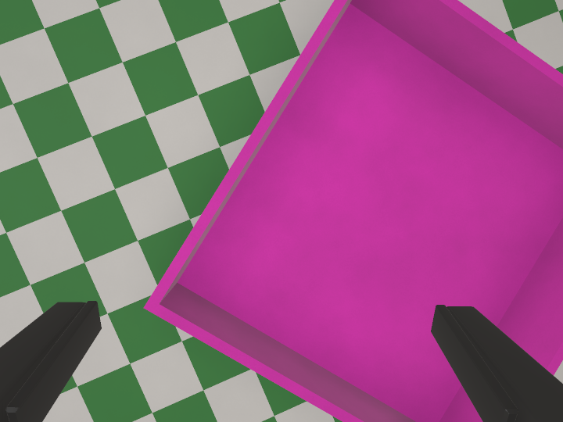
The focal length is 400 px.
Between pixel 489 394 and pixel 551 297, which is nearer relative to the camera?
pixel 489 394

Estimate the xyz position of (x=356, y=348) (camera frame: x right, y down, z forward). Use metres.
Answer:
(0.050, 0.092, 0.265)

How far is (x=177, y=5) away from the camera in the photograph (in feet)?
0.82

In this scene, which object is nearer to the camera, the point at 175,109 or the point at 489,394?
the point at 489,394

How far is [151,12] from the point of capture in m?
0.25

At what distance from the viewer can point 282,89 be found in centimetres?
20.4

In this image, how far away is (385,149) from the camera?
0.858 feet

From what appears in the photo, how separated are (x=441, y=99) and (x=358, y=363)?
0.18 meters

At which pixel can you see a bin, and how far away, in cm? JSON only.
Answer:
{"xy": [385, 214], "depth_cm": 26.3}

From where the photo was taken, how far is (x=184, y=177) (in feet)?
0.83

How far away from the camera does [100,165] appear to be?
25.0 centimetres

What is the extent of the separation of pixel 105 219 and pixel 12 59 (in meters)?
0.11

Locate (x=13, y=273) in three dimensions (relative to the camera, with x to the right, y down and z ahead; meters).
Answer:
(-0.167, 0.039, 0.247)

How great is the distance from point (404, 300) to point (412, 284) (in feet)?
0.04

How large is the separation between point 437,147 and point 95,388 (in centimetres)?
27.3

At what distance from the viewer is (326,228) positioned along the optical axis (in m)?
0.26

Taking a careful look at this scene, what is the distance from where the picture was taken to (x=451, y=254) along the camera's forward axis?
0.27 m
